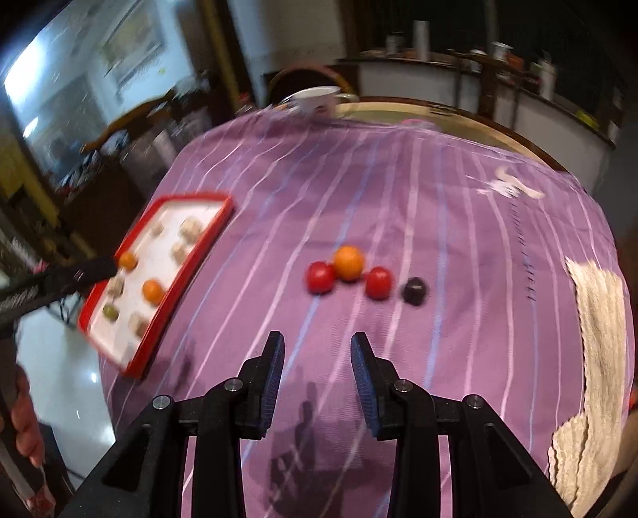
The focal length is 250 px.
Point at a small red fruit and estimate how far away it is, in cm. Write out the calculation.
Location: (319, 274)
Edges: (320, 261), (320, 294)
Span in the image = 294 - 261 = 33 px
Physical span ~ 3.3 cm
Depth = focal length * physical span / span in the image = 250 * 3.3 / 33 = 25.0 cm
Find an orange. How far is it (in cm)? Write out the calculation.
Location: (349, 261)
Edges: (348, 246), (348, 281)
Span in the image = 281 - 246 = 35 px
Physical span ~ 3.5 cm
Depth = focal length * physical span / span in the image = 250 * 3.5 / 35 = 25.0 cm
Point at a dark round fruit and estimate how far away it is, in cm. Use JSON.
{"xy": [415, 290], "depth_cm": 22.2}
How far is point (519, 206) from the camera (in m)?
0.28
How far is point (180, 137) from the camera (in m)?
0.53
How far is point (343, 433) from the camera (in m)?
0.17
